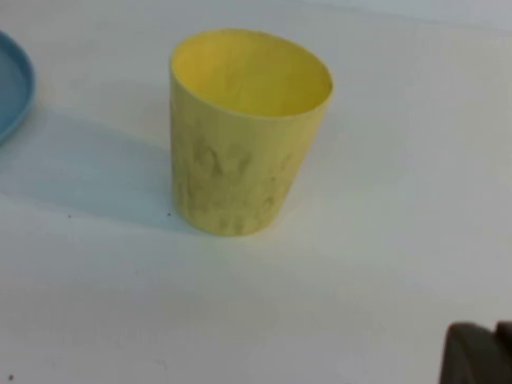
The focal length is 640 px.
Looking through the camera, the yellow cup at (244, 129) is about 27.2 centimetres away.
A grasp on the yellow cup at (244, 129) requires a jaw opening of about 6.8 centimetres.
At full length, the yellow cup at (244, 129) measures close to 10.4 centimetres.
